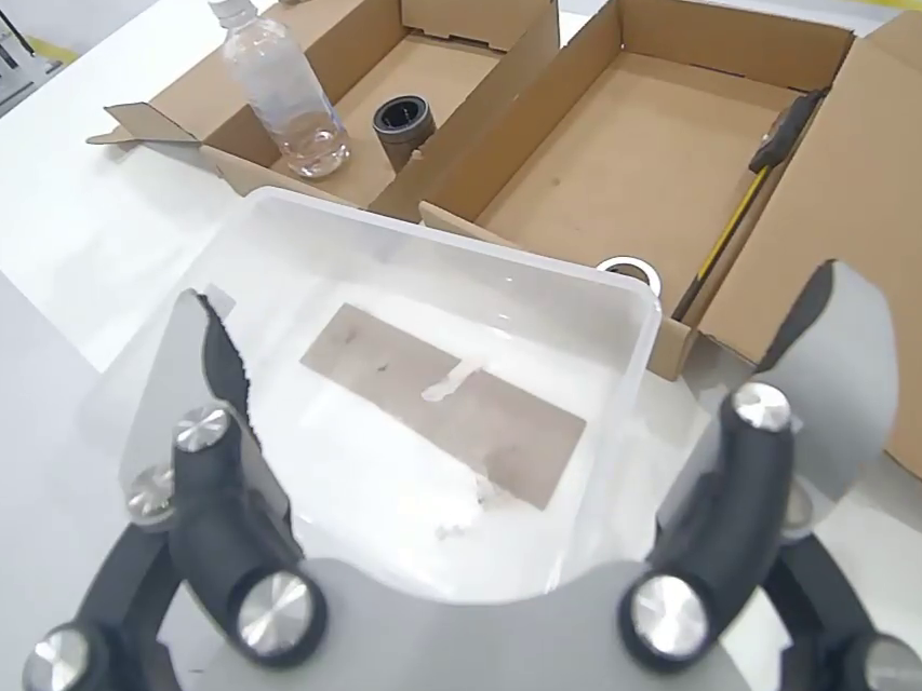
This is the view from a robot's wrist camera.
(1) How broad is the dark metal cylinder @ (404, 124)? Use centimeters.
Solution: Approx. 4.9 centimeters.
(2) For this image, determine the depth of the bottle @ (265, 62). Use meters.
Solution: Approx. 0.416 meters.
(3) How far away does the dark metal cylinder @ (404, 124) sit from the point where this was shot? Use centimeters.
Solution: Approx. 46.7 centimeters.
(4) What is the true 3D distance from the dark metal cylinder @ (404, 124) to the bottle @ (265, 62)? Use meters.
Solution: Approx. 0.125 meters.
